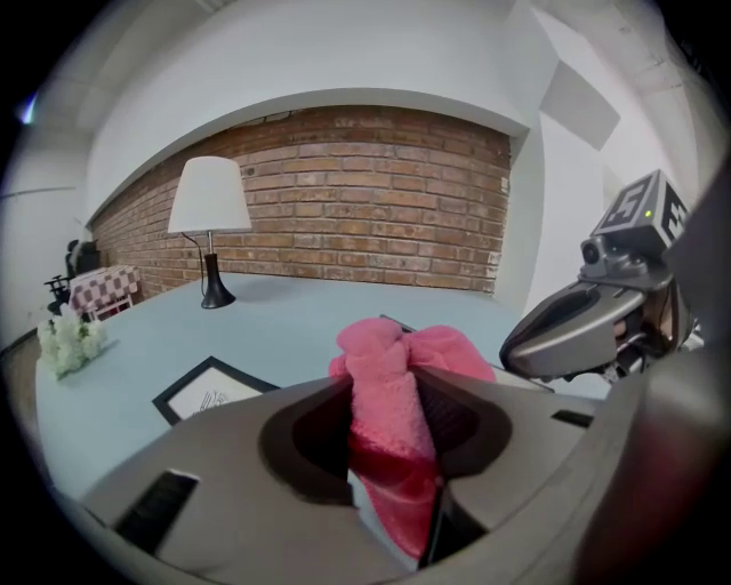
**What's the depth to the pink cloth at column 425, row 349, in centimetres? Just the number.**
11.0

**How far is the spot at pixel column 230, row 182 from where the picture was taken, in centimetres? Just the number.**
28.9

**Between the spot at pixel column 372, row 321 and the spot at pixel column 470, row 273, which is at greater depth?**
spot at pixel column 470, row 273

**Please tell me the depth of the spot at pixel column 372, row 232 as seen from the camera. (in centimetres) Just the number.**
60.4

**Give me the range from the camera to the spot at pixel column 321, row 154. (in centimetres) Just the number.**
52.5

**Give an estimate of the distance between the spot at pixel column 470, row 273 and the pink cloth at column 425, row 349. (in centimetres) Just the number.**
63.4

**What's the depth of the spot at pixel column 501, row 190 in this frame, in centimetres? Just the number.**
53.0

